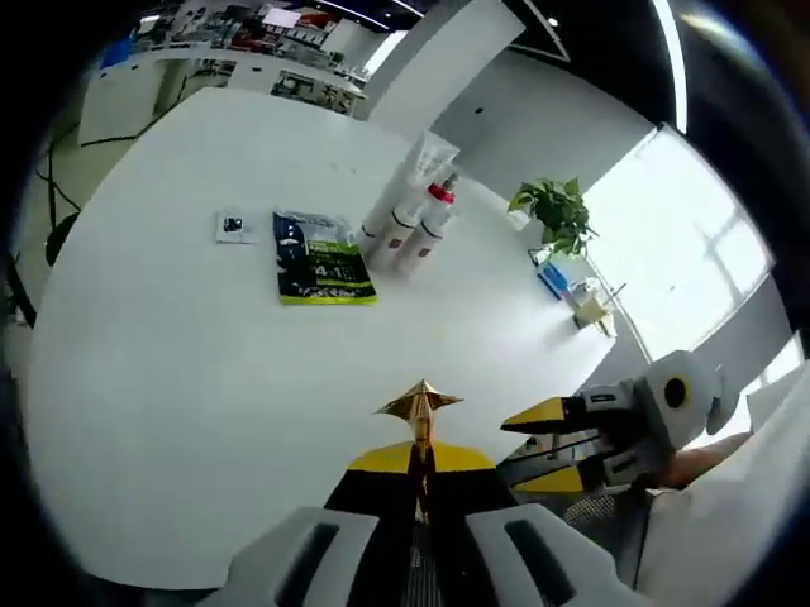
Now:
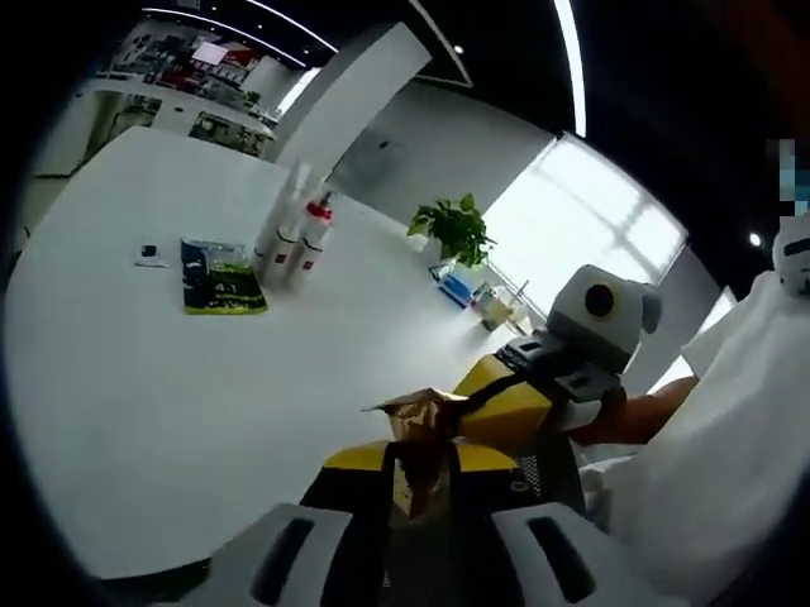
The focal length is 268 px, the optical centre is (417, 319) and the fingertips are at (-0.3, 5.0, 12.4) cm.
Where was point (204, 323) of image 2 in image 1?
[302, 314]
